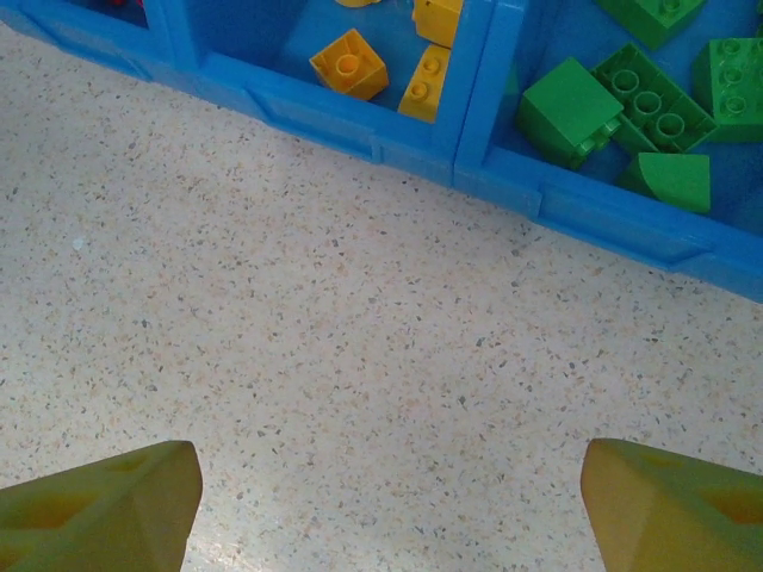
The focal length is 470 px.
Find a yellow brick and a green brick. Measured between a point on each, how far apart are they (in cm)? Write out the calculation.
Yellow brick: pixel (348, 66), depth ≈ 26.5 cm
Green brick: pixel (727, 70), depth ≈ 23.0 cm
Offset across the image ≈ 19.2 cm
Depth offset = 26.5 - 23.0 = 3.5 cm
Distance = √(offset across the image² + depth offset²) = √(19.2² + 3.5²) = 19.5 cm
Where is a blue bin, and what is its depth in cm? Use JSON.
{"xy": [589, 213], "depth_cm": 20.2}
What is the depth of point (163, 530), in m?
0.08
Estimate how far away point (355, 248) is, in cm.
26.7
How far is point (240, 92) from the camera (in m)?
0.23
